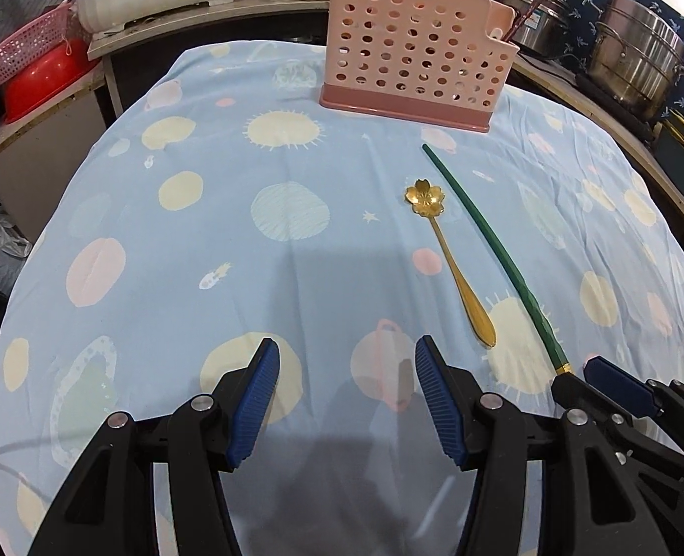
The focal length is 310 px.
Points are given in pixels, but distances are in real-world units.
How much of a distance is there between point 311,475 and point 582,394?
135mm

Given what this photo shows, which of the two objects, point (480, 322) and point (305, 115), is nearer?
point (480, 322)

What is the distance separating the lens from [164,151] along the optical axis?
20.6cm

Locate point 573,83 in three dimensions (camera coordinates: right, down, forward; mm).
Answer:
(664, -544, 555)

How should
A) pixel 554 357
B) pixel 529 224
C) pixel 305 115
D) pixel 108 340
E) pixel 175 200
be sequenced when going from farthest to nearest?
pixel 305 115
pixel 529 224
pixel 175 200
pixel 554 357
pixel 108 340

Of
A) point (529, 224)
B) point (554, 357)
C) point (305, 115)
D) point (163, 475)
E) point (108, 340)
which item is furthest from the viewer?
point (305, 115)

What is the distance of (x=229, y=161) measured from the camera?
20.4cm

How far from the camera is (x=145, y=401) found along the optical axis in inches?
4.34

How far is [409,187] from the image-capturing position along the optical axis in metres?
0.20

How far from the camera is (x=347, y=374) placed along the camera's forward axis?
13.4 cm

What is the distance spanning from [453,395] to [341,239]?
0.377 ft

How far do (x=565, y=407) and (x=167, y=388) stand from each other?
198 mm

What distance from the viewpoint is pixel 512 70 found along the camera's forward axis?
0.53 meters

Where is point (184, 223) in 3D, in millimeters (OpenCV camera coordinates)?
(-96, -32, 169)

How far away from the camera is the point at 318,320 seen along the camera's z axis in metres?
0.15

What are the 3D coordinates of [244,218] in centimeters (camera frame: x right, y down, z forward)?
(-5.9, -3.5, 17.6)

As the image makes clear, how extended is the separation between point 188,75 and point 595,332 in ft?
1.59

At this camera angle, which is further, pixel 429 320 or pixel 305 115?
pixel 305 115

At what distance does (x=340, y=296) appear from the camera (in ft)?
0.51

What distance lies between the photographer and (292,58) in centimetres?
32.4

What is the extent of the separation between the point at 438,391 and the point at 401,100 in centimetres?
26.5

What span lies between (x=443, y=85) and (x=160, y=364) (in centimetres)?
31.0

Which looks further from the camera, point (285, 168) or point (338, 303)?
point (285, 168)
